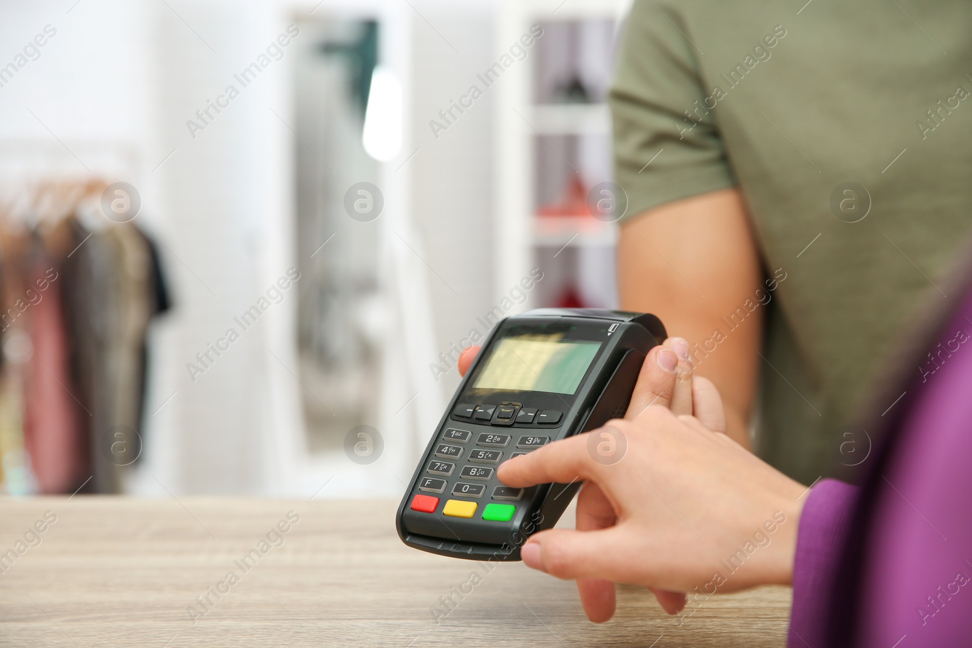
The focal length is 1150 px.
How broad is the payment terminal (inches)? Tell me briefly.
roughly 3.2 inches
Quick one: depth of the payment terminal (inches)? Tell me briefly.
Estimated at 23.8 inches.
